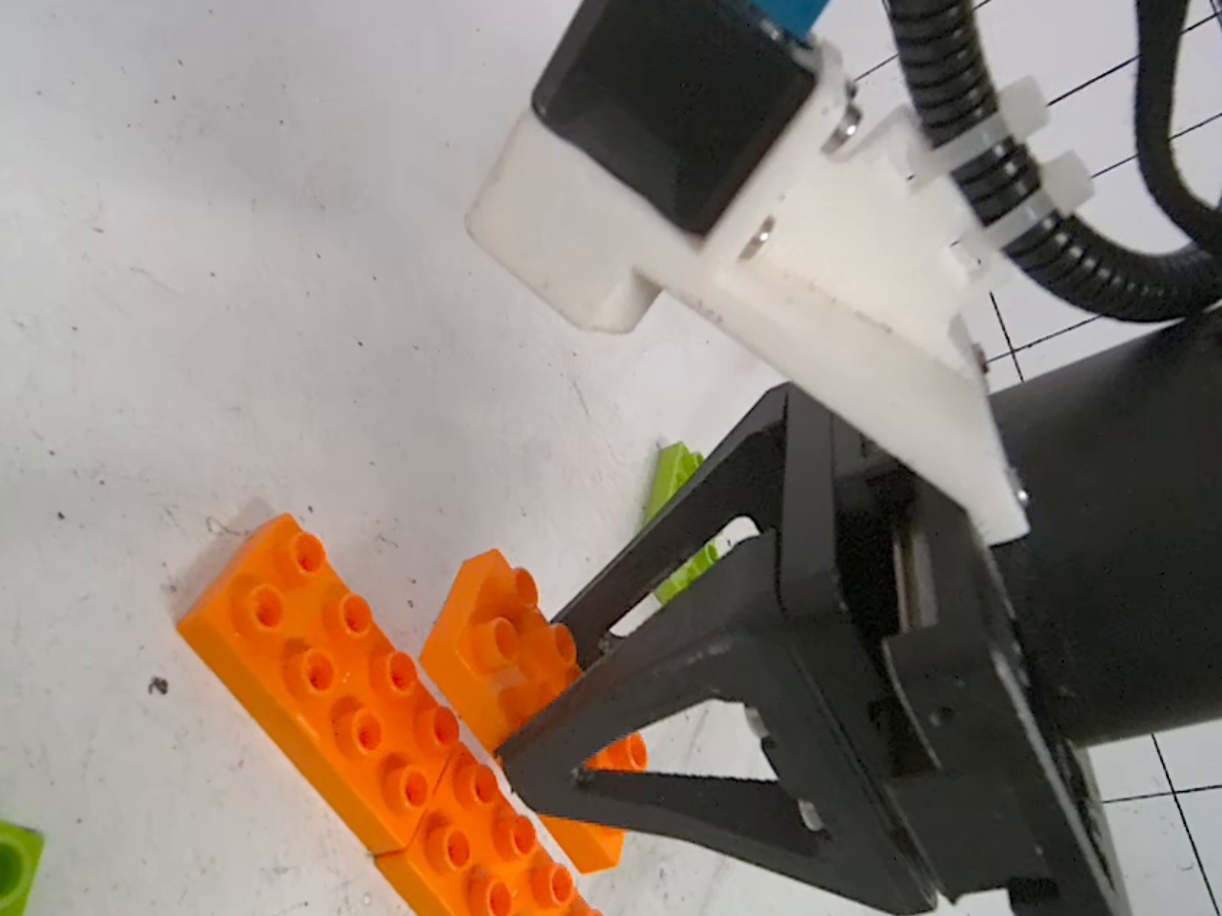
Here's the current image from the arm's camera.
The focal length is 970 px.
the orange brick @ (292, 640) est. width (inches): 1.3
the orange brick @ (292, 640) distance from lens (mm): 192
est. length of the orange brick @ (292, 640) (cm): 6.2
